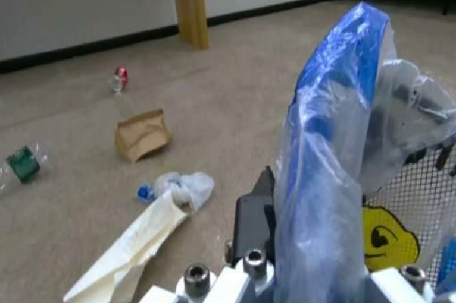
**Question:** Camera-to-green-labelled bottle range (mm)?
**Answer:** About 775 mm.

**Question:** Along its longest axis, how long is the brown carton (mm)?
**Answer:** About 156 mm.

